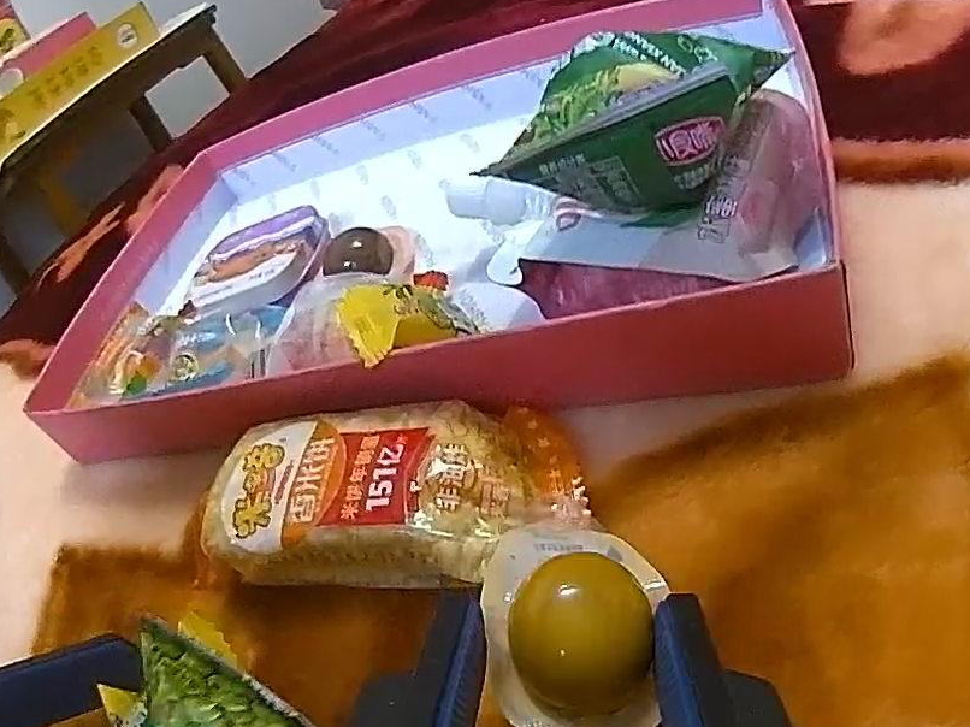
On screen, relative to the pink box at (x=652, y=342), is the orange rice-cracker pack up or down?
Down
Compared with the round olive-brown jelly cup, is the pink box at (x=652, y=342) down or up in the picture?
Up
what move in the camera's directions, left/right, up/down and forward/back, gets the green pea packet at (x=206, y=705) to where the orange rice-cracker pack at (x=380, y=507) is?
Right: 2.8 cm / up: 3.5 cm / forward: 3.3 cm
